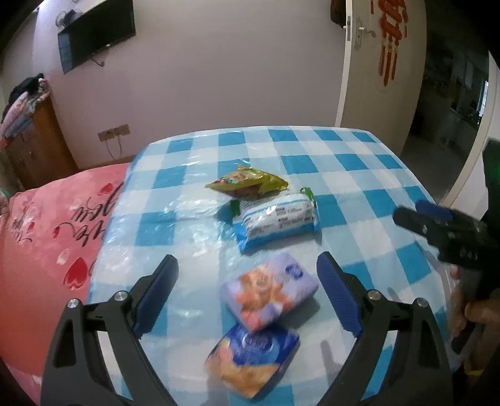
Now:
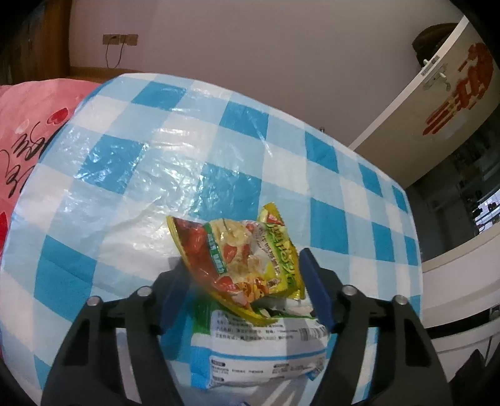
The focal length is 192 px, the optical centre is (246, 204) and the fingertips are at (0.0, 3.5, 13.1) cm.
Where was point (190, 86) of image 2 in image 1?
[194, 135]
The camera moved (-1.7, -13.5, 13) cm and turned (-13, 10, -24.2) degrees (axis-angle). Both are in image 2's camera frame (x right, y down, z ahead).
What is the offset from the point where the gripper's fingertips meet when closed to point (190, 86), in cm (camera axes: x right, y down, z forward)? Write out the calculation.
Match in image 1: (194, 135)
Lens distortion: too large to triangulate
Depth by eye ≈ 21.6 cm
Right of the camera ≈ -7.6 cm
Down from the camera ≈ -15.8 cm
Offset = (right, down, depth) - fingertips = (-7.6, -15.8, 21.6) - (0.0, 3.5, 13.1) = (-7.6, -19.3, 8.5) cm
Would the fingertips close on that exact spot? no
